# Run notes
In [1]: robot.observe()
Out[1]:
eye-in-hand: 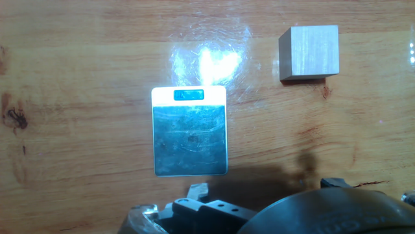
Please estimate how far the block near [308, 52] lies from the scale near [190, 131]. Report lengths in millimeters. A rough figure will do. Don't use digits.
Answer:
one hundred eighty-six millimetres
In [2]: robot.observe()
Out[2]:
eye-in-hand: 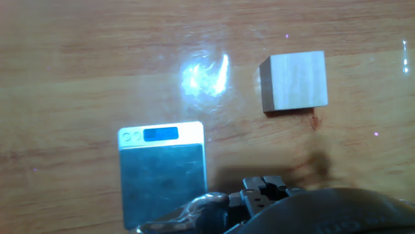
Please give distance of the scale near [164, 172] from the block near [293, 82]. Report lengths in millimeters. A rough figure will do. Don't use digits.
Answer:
one hundred eighty-one millimetres
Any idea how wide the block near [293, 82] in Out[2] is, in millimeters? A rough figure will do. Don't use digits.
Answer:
seventy-six millimetres
